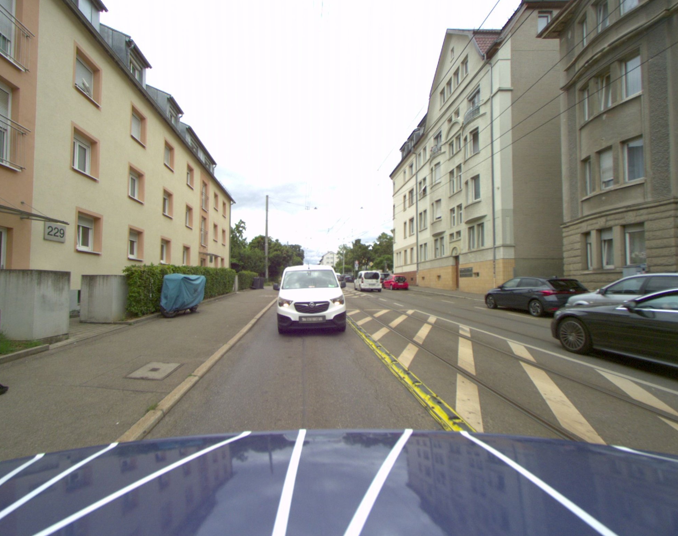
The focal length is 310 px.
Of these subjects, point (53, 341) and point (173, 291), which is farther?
point (173, 291)

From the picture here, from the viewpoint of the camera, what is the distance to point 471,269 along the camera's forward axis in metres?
23.8

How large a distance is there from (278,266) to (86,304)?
1357 inches

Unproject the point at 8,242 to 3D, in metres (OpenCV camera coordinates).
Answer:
(-8.24, -0.63, 6.89)

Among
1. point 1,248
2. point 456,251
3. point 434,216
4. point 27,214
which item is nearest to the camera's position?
point 1,248

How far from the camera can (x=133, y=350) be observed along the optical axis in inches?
232

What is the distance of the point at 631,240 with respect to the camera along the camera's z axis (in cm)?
1354

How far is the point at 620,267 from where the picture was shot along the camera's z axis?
524 inches

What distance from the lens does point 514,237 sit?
2049 cm

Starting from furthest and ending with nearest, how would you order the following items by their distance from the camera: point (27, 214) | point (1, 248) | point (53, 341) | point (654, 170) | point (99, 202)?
point (654, 170)
point (99, 202)
point (27, 214)
point (1, 248)
point (53, 341)

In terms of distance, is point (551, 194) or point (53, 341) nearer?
point (53, 341)

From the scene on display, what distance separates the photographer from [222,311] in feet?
40.1

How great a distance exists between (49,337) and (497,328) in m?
11.5

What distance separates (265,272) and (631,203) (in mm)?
30827

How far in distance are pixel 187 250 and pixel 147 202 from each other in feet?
19.4

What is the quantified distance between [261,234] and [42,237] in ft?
100

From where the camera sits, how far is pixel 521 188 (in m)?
20.7

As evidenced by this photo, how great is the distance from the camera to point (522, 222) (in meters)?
20.6

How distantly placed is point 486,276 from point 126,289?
20796 mm

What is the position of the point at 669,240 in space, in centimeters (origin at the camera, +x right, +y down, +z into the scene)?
(1096, -92, 1201)

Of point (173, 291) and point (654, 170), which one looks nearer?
point (173, 291)

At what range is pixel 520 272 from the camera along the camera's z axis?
20.4m

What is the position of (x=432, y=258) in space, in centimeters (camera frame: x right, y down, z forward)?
(852, -85, 3078)
